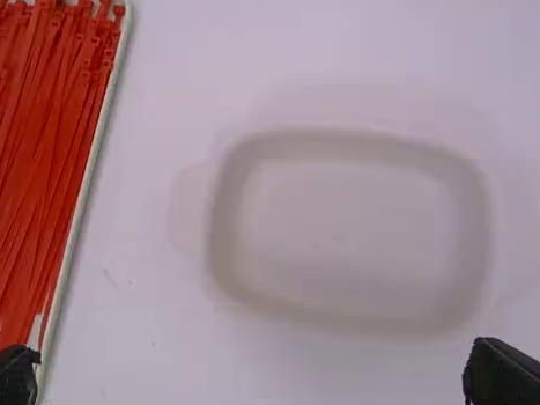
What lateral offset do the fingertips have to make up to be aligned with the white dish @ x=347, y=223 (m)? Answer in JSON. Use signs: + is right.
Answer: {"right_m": 0.069}
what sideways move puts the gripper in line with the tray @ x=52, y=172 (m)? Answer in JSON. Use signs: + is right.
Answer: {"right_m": -0.162}
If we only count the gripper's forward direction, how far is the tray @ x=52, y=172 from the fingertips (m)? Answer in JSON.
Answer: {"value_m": 0.269}
